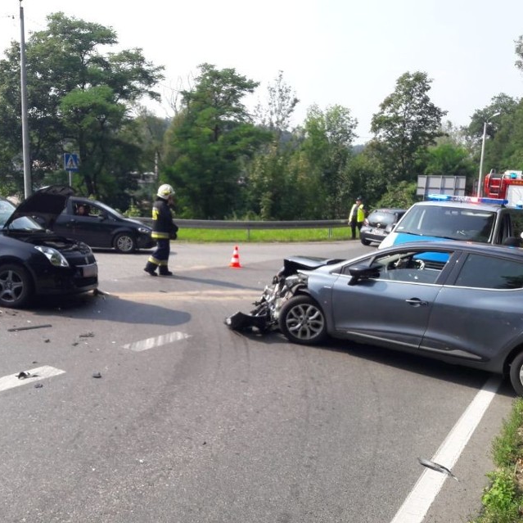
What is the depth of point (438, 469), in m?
4.367
